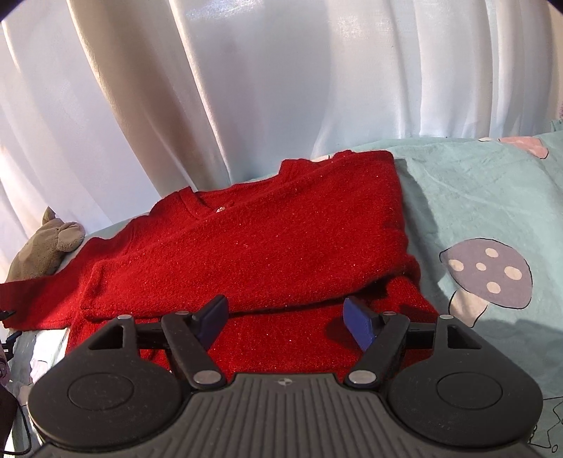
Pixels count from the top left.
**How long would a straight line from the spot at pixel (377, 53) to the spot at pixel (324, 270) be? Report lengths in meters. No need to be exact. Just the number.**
0.32

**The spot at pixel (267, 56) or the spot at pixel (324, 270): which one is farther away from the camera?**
spot at pixel (267, 56)

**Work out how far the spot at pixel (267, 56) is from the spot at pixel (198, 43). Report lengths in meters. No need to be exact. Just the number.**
0.10

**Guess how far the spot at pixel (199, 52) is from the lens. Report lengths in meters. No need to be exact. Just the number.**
0.29

